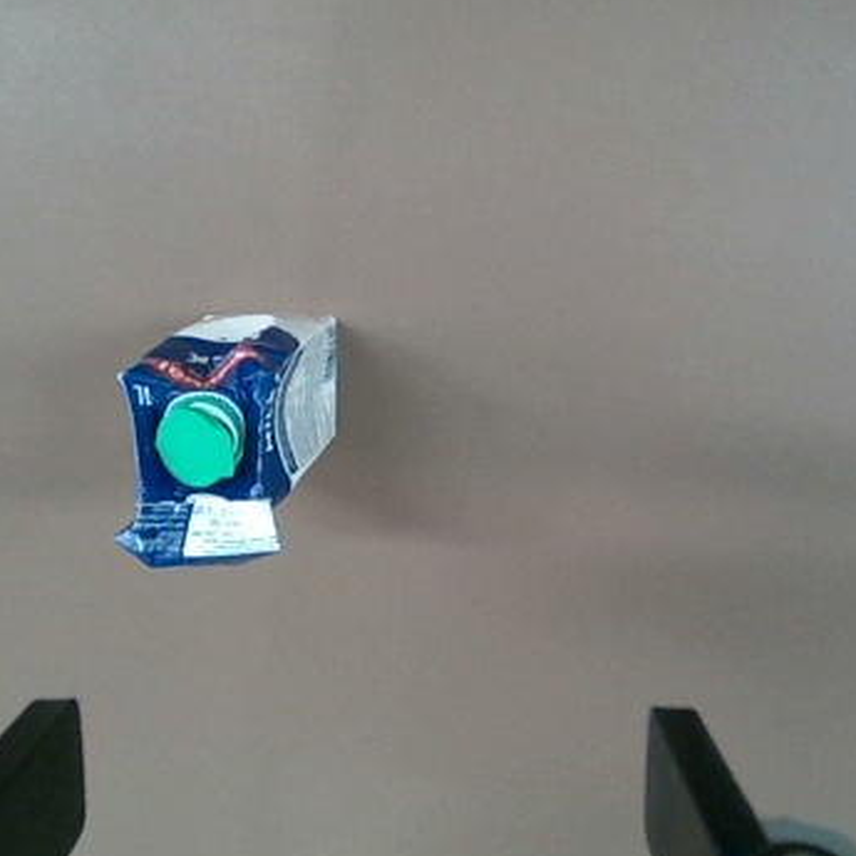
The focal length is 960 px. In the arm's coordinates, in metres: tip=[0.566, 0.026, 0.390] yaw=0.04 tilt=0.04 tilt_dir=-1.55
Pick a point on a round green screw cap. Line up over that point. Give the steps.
Round green screw cap: pixel (202, 442)
Where the gripper would land: (412, 375)
Offset right in the picture ≈ -0.074 m
Offset up in the picture ≈ 0.007 m (measured in the arm's xy plane; from this camera angle, the point appears below the landing spot)
Picture right, in the arm's axes = (cos(yaw), sin(yaw)) = (cos(0.04), sin(0.04)) = (0.999, 0.040)
Picture up, in the arm's axes = (-sin(yaw), cos(yaw)) = (-0.040, 0.999)
Move = offset right × picture right + offset up × picture up = -0.074 × (0.999, 0.040) + 0.007 × (-0.040, 0.999) = (-0.074, 0.004) m
Target = tip + move = (0.566, 0.026) + (-0.074, 0.004) = (0.492, 0.030) m
Distance to move = √((-0.074)² + 0.004²) = 0.074 m
Lined up before moving (within 0.02 m)? 0.074 ≥ 0.02, so no
